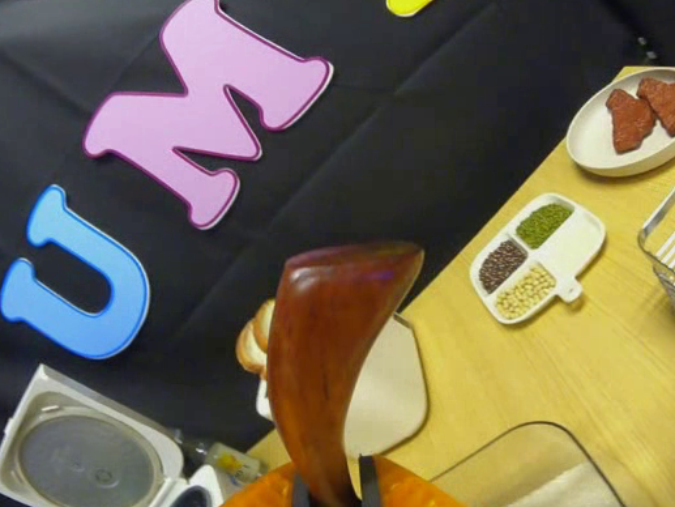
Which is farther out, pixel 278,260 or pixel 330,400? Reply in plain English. Checking pixel 278,260 against pixel 330,400, the farther from the camera turns out to be pixel 278,260.
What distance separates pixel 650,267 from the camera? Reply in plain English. From the lens, pixel 650,267 is about 29.9 centimetres away.
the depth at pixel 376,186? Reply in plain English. Along the camera's viewing axis, pixel 376,186 is 67.2 centimetres out.
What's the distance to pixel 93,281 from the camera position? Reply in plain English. Along the camera's viewing axis, pixel 93,281 is 68.9 centimetres out.
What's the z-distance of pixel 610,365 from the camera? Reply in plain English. From the lens, pixel 610,365 is about 27.9 centimetres away.
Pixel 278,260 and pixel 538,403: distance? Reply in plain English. In the real scene, pixel 278,260 and pixel 538,403 are separated by 49.5 centimetres, point to point.
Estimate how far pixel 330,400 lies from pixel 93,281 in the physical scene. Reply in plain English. The direct distance between pixel 93,281 and pixel 330,400 works out to 74.8 centimetres.
